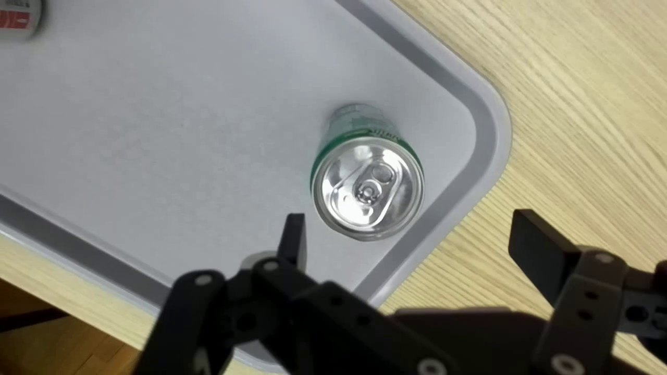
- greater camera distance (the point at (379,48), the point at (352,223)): The point at (379,48)
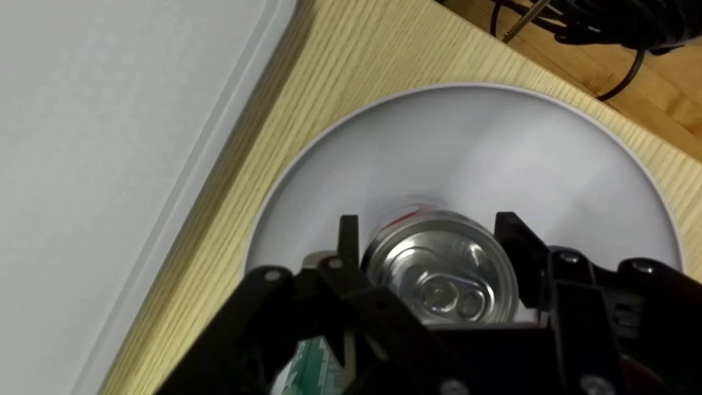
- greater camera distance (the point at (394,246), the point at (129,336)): The point at (129,336)
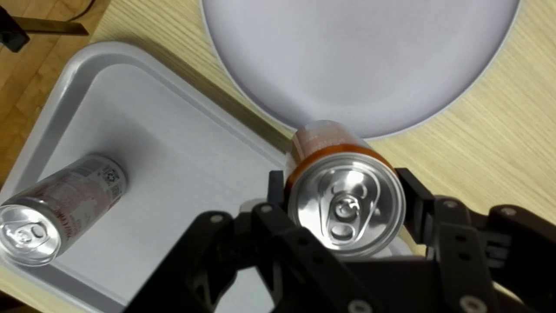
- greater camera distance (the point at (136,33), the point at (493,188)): The point at (493,188)
